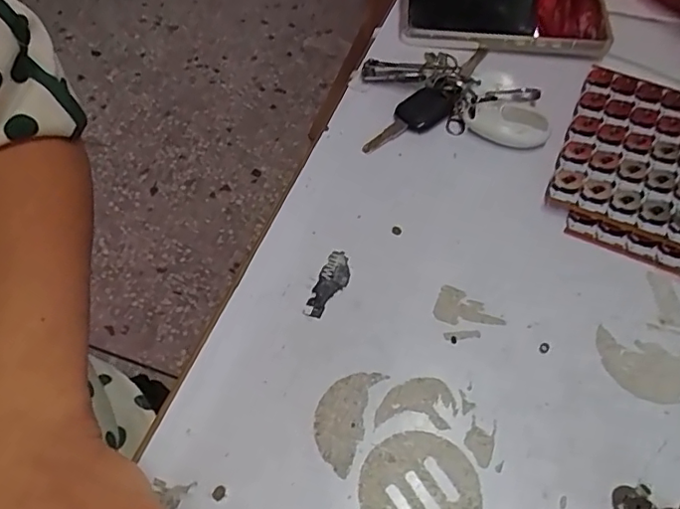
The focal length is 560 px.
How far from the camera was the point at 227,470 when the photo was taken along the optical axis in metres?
0.252

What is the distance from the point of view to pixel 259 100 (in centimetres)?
155.8

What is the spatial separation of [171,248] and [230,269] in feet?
0.479

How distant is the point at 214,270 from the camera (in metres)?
1.212

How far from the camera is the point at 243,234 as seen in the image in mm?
1289

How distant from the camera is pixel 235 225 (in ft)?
4.274

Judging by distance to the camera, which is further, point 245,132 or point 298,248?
point 245,132

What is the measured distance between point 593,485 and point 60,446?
232 mm

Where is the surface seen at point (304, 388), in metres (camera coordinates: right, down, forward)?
(-0.017, 0.066, 0.276)

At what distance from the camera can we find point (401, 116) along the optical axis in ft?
1.277

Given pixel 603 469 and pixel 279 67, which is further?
pixel 279 67

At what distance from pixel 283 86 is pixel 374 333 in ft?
4.609

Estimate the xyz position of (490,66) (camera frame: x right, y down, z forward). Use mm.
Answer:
(119, -149, 443)

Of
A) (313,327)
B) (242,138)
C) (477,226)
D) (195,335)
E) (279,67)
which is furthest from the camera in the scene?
(279,67)

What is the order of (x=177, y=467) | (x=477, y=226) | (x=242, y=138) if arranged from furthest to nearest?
(x=242, y=138)
(x=477, y=226)
(x=177, y=467)

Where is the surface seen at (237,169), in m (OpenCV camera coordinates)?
(-0.255, -0.211, 1.390)

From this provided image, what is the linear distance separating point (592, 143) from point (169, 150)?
1.264 metres

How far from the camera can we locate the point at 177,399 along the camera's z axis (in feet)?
0.882

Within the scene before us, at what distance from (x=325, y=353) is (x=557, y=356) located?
12.1 cm

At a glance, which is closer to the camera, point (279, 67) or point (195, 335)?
point (195, 335)

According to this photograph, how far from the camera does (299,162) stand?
1.405 meters

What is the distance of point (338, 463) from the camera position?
0.841 ft

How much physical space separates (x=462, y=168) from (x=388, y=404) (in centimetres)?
17.4
